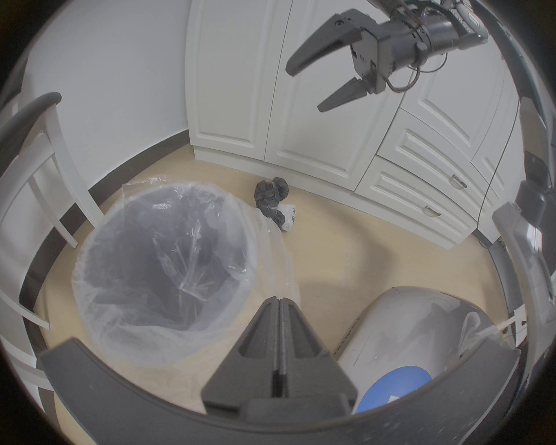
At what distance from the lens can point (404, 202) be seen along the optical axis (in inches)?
20.79

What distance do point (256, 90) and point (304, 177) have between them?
379 millimetres

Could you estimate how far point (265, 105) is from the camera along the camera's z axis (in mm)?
439

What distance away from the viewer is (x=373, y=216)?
0.642 metres

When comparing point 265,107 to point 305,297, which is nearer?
point 305,297

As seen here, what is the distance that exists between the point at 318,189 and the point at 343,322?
0.512 m

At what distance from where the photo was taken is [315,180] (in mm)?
610

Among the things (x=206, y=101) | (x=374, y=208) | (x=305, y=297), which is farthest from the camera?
(x=374, y=208)

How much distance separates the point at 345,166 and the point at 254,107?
1.316 feet

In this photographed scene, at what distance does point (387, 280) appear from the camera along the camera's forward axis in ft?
1.399

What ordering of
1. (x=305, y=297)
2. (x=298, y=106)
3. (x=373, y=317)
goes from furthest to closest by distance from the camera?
(x=298, y=106), (x=305, y=297), (x=373, y=317)

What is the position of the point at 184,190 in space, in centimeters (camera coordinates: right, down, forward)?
(-13.6, -4.8, 19.4)

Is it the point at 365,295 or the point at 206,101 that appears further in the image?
the point at 206,101

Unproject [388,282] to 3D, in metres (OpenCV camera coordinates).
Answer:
(0.381, 0.201, 0.423)

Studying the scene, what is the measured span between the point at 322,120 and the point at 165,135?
0.823 m

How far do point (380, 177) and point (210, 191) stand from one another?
0.598m

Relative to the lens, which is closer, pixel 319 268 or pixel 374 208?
pixel 319 268

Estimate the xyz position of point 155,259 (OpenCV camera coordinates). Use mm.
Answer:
(-209, 61, 208)

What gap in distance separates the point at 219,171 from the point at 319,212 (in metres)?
0.495

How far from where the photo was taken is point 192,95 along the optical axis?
0.448 meters

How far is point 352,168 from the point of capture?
20.32 inches

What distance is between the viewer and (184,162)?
0.673 m

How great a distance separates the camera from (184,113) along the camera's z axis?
692mm
